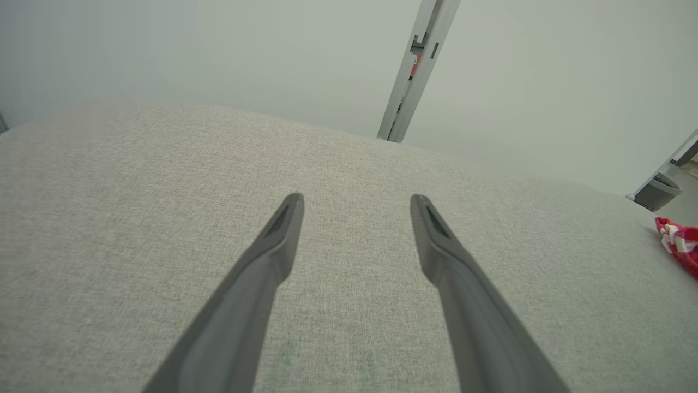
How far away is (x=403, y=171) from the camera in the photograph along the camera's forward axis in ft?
1.118

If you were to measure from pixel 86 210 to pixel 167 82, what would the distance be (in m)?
0.552

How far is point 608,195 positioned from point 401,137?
1.530ft

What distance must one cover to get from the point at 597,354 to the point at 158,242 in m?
0.347

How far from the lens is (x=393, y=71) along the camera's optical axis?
631 millimetres

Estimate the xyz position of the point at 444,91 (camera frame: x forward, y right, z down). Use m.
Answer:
(0.671, 0.239, -0.243)

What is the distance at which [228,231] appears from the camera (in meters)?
0.204

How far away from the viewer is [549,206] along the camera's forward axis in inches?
14.51

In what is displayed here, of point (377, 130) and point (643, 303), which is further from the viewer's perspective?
point (377, 130)

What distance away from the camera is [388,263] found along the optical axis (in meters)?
0.218

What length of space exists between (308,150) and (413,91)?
17.51 inches

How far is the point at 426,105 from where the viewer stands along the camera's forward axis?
68.9 cm

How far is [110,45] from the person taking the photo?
1.829 feet

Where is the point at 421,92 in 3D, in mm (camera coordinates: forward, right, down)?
(668, 181, -240)

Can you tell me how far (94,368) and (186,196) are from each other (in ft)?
0.425

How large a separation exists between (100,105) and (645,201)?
1.610 meters

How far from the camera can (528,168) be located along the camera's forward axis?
0.819m

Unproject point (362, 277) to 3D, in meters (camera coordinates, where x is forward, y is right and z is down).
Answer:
(0.202, 0.010, 0.069)

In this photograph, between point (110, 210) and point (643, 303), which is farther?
point (643, 303)

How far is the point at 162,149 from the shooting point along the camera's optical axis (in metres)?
0.263

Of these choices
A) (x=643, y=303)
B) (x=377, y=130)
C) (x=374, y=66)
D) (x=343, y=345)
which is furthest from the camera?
(x=377, y=130)

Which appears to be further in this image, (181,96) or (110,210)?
(181,96)

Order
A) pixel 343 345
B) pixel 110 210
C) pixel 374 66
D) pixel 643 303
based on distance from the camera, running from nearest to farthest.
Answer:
pixel 343 345
pixel 110 210
pixel 643 303
pixel 374 66
